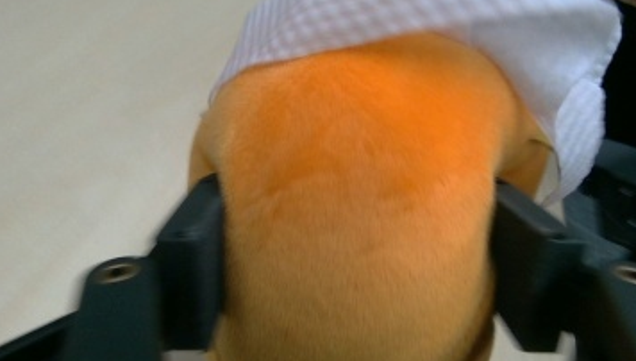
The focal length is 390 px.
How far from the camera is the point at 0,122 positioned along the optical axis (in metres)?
0.201

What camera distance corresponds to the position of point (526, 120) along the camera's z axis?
0.302ft

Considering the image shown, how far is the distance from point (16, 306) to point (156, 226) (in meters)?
0.057

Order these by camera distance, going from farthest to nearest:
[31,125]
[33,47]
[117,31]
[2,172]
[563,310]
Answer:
[117,31], [33,47], [31,125], [2,172], [563,310]

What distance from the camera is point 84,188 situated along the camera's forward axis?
184mm

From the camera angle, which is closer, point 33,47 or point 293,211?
point 293,211

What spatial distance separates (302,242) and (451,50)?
5.1 centimetres

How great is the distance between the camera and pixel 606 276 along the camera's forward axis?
0.208 ft

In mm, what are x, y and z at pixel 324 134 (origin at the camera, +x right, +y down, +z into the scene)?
(1, -9, 75)

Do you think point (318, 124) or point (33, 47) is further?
point (33, 47)

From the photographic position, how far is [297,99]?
0.078m

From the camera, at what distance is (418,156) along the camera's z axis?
2.89 inches

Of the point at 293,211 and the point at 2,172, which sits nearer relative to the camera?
the point at 293,211

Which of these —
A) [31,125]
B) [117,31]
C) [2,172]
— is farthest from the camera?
[117,31]

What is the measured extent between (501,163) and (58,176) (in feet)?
0.636

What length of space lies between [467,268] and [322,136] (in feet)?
0.125

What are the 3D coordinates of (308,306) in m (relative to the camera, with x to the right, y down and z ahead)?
(-0.002, 0.023, 0.072)

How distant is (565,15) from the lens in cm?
8.3

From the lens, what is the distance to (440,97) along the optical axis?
7.9cm

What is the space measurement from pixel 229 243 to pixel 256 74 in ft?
0.121

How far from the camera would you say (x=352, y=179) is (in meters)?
0.073

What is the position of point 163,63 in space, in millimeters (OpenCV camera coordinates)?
(-104, -79, 256)

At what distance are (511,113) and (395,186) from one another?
0.037 m
